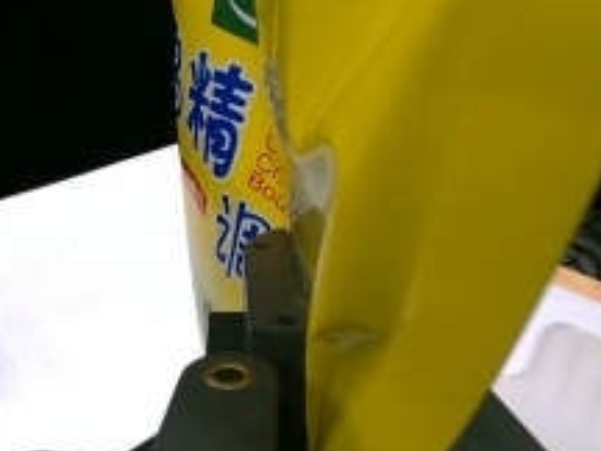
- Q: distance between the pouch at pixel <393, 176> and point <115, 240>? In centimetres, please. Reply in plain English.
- Taking depth into account, the pouch at pixel <393, 176> and point <115, 240> are 49.8 cm apart.
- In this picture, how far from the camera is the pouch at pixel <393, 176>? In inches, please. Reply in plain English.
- The z-distance from the camera to the pouch at pixel <393, 176> is 2.2 in.
